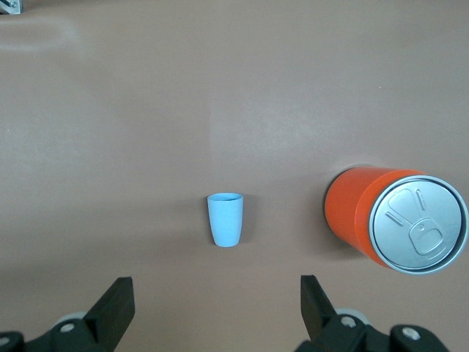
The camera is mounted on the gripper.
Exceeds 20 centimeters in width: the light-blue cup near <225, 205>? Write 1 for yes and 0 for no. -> 0
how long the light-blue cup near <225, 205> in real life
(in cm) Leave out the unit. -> 12.0
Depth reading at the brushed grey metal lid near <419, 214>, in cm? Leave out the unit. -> 46.1
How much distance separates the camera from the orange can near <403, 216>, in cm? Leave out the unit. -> 46.2
